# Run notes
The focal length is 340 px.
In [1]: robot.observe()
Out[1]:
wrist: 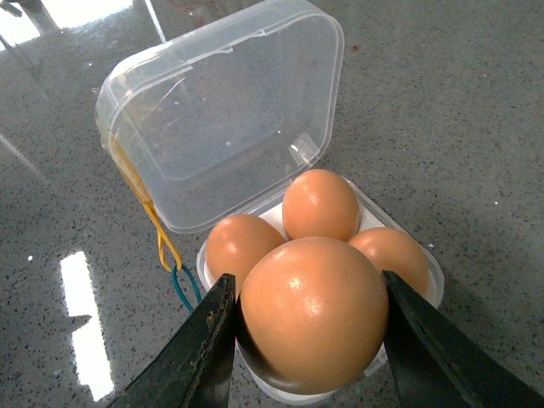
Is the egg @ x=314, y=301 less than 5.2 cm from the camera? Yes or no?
no
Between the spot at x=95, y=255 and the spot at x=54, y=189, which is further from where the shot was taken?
the spot at x=54, y=189
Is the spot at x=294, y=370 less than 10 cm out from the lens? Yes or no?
yes
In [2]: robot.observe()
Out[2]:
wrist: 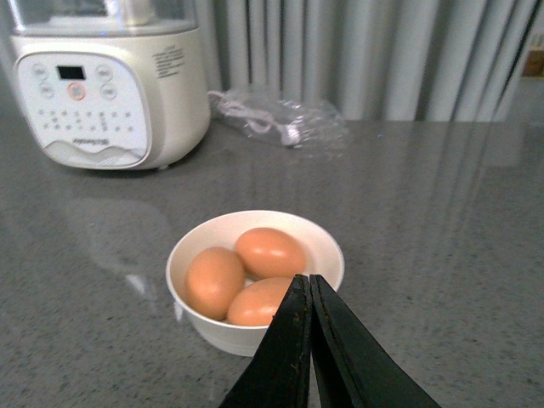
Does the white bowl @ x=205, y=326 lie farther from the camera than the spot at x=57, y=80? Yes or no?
no
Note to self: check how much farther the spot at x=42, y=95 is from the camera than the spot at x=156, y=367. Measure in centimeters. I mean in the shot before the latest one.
32.9 cm
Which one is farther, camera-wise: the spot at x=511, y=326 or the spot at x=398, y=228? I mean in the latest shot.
the spot at x=398, y=228
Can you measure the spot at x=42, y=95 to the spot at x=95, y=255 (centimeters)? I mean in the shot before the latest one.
27.1 cm
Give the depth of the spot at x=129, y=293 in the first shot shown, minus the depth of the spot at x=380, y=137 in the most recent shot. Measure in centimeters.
-34.6 cm
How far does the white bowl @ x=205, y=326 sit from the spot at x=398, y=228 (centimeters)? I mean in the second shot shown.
22.2 cm
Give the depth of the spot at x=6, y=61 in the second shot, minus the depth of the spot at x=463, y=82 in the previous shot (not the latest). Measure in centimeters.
31.1 cm
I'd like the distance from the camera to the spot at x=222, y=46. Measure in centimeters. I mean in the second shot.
59.7 cm
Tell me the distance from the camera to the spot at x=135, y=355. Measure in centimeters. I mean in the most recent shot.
21.6 cm
